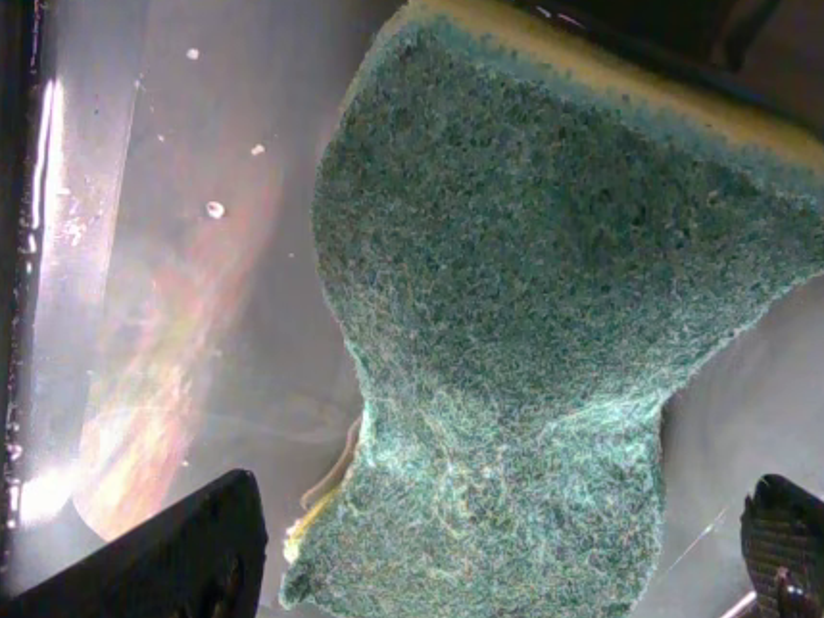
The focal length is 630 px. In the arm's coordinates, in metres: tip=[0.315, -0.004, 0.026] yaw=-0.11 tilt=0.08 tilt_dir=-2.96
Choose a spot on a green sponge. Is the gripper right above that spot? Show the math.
Green sponge: at (556, 269)
Where the gripper would land: (503, 469)
Gap right in the image ~ 0.006 m
Gap up in the image ~ 0.038 m
Image right, in the arm's axes = (cos(yaw), sin(yaw)) = (cos(-0.11), sin(-0.11)) = (0.994, -0.110)
Image up, in the arm's axes = (-sin(yaw), cos(yaw)) = (0.110, 0.994)
Move = gap right * image right + gap up * image up = 0.006 * (0.994, -0.110) + 0.038 * (0.110, 0.994) = (0.010, 0.037) m
New position = tip + move = (0.315, -0.004) + (0.010, 0.037) = (0.325, 0.033) m
Length of the move = sqrt(0.010**2 + 0.037**2) = 0.038 m
Lined up (within 0.02 m)? 0.038 >= 0.02, so no
